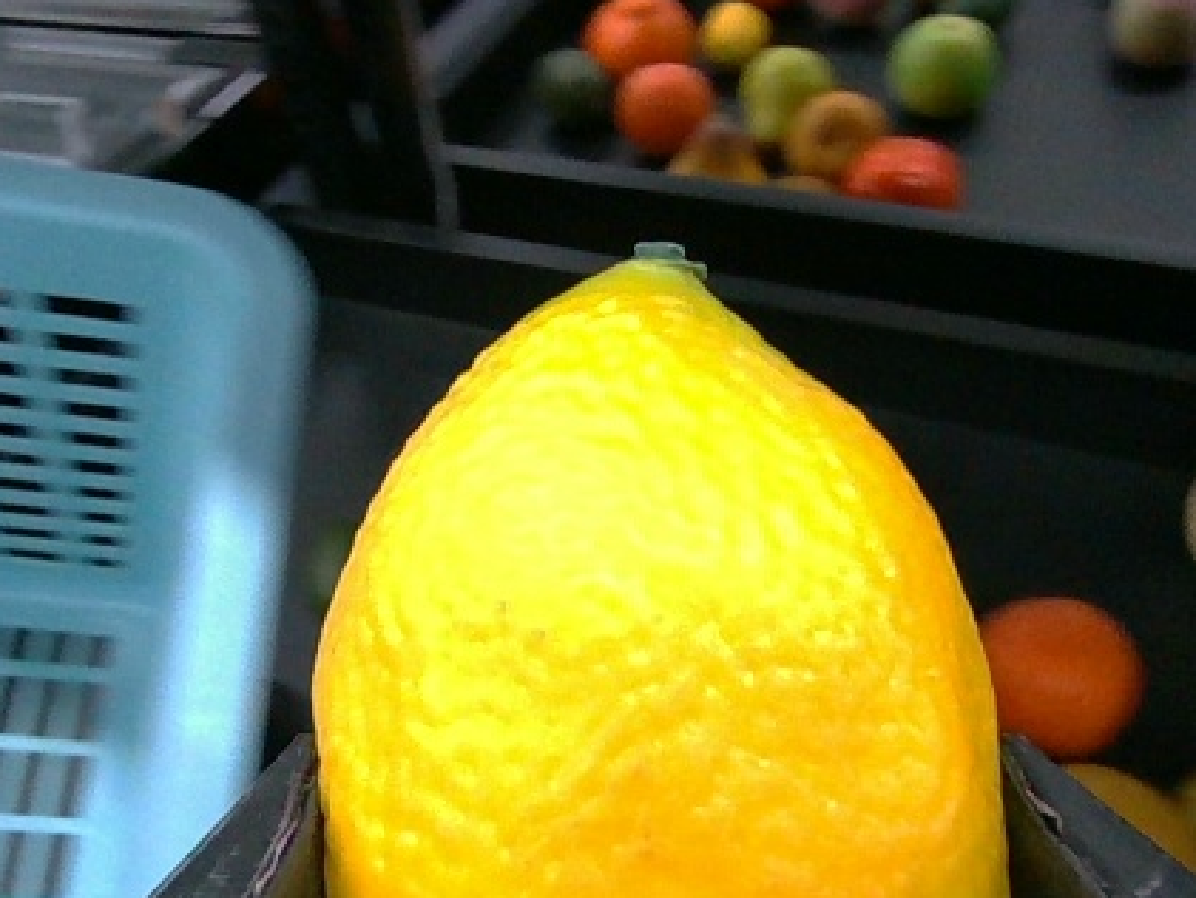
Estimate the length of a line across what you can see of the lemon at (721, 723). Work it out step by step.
Real size ≈ 5.1 cm
Edges: (323, 750), (992, 706)
Apparent size = √((992 − 323)² + (750 − 706)²) = 670 px
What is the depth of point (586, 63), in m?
1.033
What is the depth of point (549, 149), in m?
1.027
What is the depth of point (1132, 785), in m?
0.493
